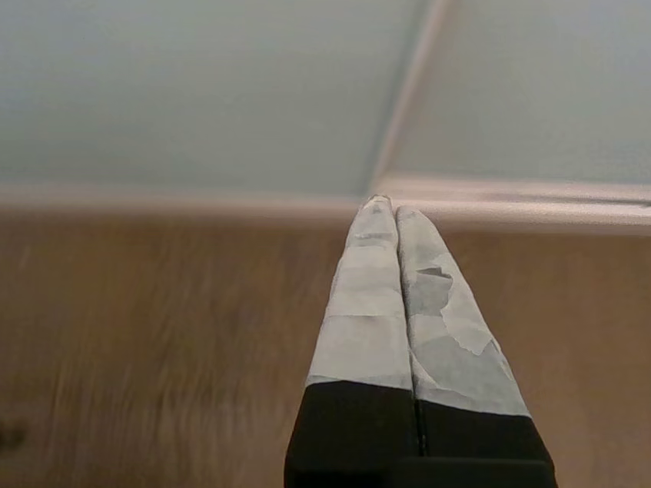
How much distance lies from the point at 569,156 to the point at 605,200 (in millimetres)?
215

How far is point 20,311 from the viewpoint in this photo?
782 millimetres

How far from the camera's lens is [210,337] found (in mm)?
793

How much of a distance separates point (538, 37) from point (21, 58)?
1.546 ft

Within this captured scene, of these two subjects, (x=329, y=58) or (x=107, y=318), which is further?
(x=107, y=318)

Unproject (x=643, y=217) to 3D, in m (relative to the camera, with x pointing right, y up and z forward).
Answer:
(0.568, 0.048, 0.848)

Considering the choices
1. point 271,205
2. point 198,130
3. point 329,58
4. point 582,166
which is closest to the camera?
point 329,58

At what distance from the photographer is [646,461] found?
2.573 ft

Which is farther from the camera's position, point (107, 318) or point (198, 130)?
point (107, 318)

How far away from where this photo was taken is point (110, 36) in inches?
16.89

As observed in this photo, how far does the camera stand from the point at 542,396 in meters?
0.80

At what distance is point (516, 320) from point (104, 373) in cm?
67.7

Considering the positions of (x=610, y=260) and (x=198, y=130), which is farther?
(x=610, y=260)

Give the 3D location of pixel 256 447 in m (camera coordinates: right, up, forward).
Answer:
(-0.104, -0.310, 0.752)

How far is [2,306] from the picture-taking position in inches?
30.77

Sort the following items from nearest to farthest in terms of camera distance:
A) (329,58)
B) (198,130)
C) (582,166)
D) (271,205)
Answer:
(329,58) → (198,130) → (582,166) → (271,205)

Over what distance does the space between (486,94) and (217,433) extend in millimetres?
605

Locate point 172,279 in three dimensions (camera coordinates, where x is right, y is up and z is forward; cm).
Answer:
(-24.8, -5.8, 81.5)

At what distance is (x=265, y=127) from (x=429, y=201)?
337 millimetres

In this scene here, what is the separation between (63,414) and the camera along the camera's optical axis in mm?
745

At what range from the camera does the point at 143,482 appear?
0.73 m

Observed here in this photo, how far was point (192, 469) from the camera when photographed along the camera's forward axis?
737 mm

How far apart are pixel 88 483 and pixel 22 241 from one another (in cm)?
39.0
